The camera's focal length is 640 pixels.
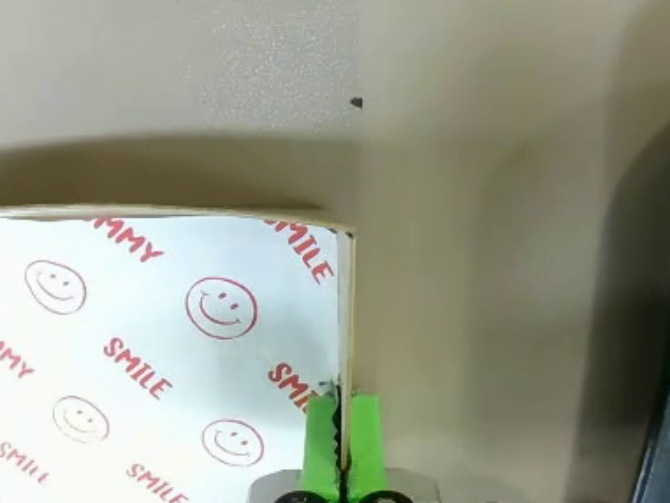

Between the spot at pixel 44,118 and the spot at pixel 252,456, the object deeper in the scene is the spot at pixel 252,456.
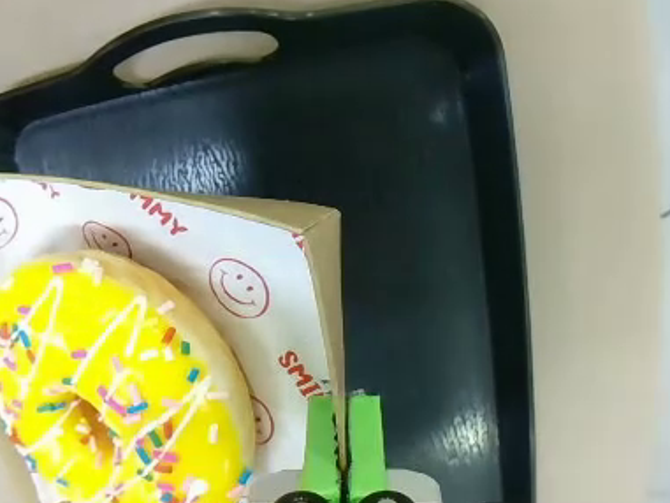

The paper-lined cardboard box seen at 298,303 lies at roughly 143 millimetres from the camera.
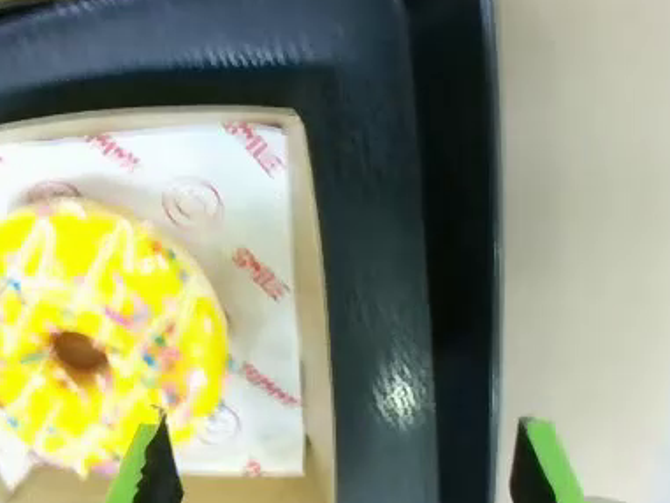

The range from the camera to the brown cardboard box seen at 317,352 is 211 millimetres.
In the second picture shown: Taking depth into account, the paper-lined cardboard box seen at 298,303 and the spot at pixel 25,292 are 71 millimetres apart.
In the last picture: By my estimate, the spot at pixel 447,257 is 195 millimetres from the camera.
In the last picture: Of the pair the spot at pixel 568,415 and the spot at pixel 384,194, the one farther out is the spot at pixel 568,415.
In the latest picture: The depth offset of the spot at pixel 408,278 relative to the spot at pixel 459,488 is -31 millimetres.
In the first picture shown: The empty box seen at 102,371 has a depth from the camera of 157 millimetres.
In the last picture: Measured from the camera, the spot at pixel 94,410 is 189 millimetres away.
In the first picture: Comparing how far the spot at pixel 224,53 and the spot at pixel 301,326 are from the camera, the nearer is the spot at pixel 224,53.
